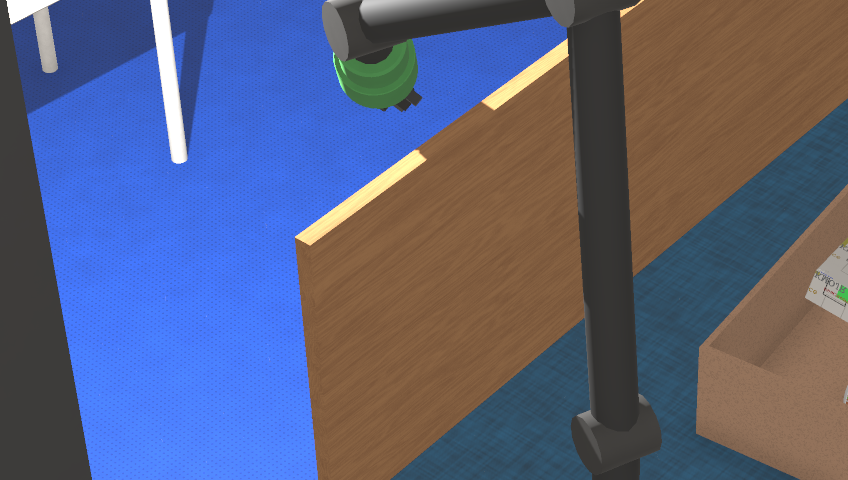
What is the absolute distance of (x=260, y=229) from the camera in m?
4.144

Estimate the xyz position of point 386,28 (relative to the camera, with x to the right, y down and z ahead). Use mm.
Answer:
(-35, -195, 2299)

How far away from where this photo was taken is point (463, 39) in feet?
14.898

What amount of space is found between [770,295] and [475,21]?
0.575 meters

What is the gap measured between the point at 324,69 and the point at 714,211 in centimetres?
173.0

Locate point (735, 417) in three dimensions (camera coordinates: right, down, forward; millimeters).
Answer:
(316, 180, 2529)

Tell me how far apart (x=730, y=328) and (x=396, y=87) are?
1.381 feet

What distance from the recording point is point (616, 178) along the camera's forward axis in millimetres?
2155

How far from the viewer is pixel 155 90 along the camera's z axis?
445.9 cm

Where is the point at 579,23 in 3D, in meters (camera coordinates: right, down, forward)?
(0.128, -0.179, 2.061)

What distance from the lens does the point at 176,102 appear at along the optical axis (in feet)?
13.820

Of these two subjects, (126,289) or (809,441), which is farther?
(126,289)

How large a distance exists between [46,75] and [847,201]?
2.159 metres

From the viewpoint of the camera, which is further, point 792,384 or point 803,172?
point 803,172

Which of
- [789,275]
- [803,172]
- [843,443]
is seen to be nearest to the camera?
[843,443]

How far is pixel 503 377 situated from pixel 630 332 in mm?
493

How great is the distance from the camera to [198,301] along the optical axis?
401.0 centimetres

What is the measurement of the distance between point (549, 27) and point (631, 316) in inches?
92.77

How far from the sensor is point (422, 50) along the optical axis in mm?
4520

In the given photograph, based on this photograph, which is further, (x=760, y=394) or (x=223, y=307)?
(x=223, y=307)

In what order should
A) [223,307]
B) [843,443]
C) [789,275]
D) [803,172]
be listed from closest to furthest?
[843,443] → [789,275] → [803,172] → [223,307]

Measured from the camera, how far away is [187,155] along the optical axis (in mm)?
4308

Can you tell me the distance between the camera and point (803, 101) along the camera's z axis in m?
3.025
